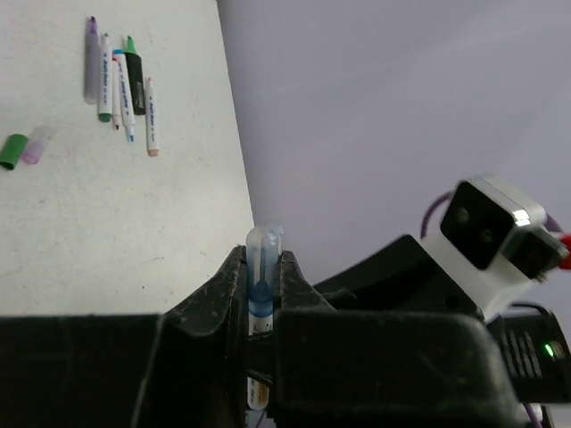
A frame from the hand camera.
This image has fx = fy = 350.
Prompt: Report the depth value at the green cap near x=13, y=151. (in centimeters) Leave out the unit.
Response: 28.3

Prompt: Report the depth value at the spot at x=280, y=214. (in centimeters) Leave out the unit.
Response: 82.6

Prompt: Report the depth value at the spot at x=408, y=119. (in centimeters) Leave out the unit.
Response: 72.6

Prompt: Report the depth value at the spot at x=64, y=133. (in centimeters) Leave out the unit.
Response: 34.2

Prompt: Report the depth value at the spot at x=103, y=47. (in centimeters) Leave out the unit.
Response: 40.3

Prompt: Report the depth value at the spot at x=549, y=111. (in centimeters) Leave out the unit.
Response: 64.8

